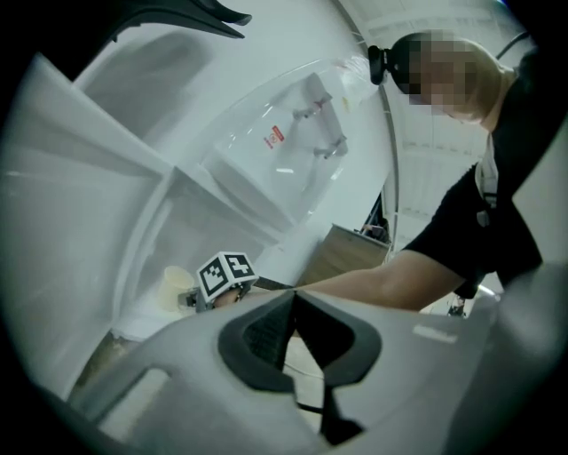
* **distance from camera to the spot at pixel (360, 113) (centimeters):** 102.4
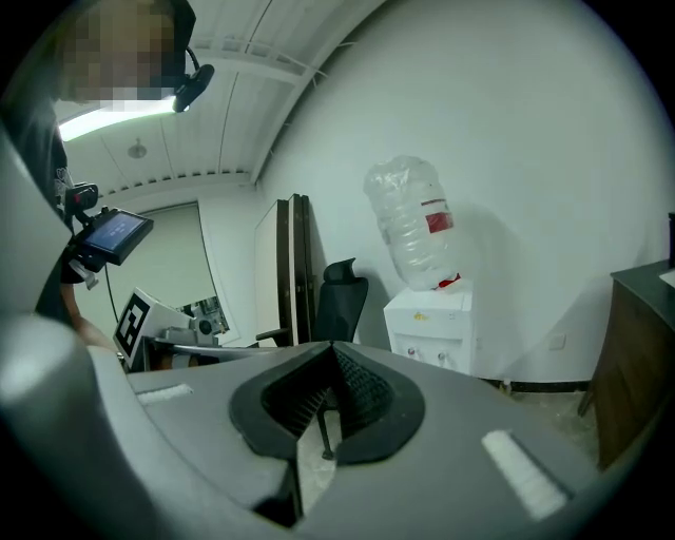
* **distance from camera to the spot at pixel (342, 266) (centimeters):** 110.2
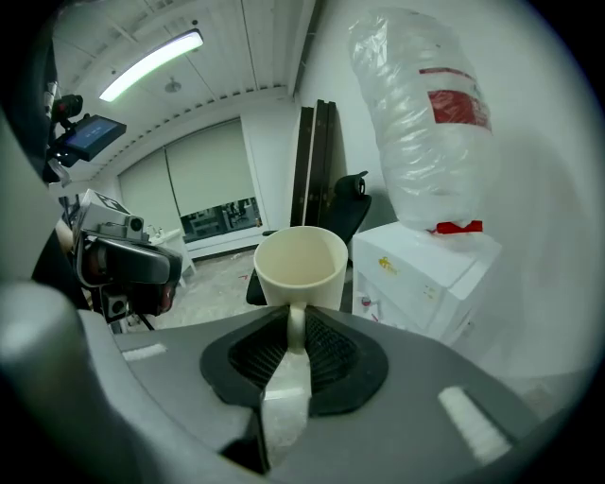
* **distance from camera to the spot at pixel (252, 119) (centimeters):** 198.2
